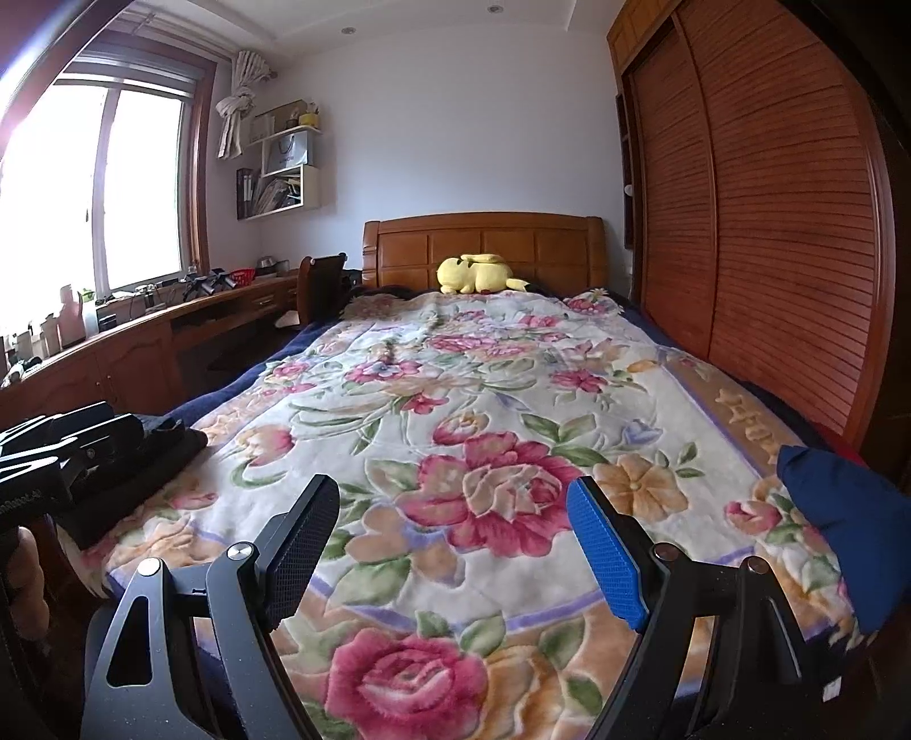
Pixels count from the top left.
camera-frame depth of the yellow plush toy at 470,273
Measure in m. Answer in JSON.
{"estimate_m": 1.63}
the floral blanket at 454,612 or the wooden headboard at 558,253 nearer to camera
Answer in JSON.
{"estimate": "floral blanket"}
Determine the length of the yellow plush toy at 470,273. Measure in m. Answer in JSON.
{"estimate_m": 0.36}
